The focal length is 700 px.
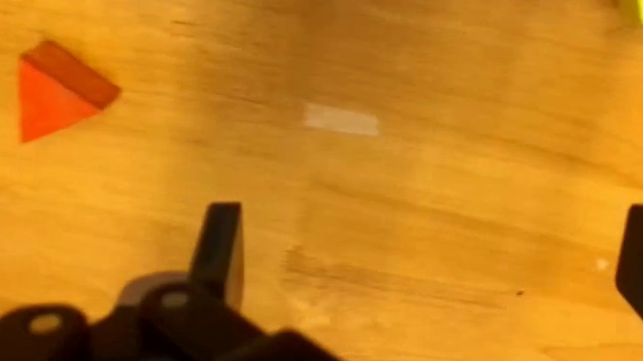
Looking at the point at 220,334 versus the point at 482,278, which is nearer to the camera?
the point at 220,334

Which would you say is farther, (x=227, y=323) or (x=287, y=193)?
(x=287, y=193)

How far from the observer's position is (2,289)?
44.2 centimetres

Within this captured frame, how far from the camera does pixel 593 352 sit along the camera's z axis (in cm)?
44.2

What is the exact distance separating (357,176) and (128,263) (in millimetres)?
151

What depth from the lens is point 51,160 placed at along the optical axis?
409mm

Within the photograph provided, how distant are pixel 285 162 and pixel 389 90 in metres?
0.071

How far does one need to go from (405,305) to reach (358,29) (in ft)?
0.563

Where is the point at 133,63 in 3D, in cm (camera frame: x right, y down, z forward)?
(-10.4, -6.4, 38.7)

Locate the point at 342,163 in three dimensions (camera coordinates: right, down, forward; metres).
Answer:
(0.012, -0.010, 0.402)

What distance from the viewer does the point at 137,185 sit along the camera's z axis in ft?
1.353

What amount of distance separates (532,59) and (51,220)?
0.293 meters

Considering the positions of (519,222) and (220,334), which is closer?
(220,334)

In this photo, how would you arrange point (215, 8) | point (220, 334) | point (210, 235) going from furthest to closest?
point (215, 8)
point (210, 235)
point (220, 334)

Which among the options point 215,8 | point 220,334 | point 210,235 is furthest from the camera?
point 215,8

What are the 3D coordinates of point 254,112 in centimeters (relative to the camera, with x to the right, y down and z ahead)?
(-3.8, -3.8, 39.3)

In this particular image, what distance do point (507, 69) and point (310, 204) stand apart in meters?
0.133

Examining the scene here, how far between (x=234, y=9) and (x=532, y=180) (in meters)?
0.192

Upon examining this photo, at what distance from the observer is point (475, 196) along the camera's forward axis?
0.406 metres

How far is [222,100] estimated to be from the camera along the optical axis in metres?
0.392

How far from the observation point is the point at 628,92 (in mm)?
380

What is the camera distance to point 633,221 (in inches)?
6.24

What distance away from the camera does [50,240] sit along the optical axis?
1.403 ft
